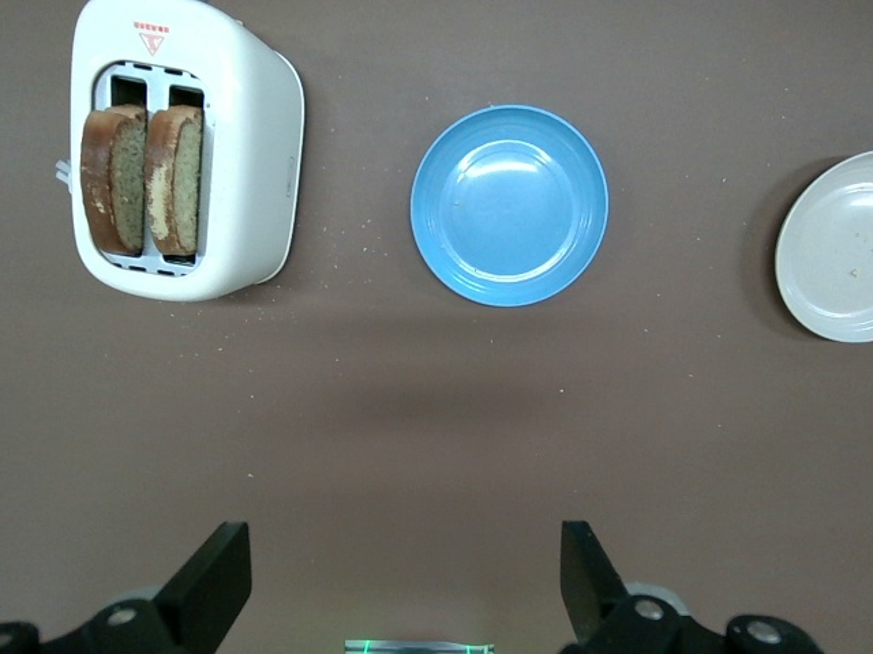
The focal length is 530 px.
Q: Relative to the camera, where is the toaster? Axes are x right, y up, z backward; units are centimeters.
A: (-20.2, 19.7, -37.0)
Q: In centimeters, what is the displacement from the camera's optical center to the bread slice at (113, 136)? Use the axes x right, y up, z backward.
A: (-21.9, 13.1, -35.0)
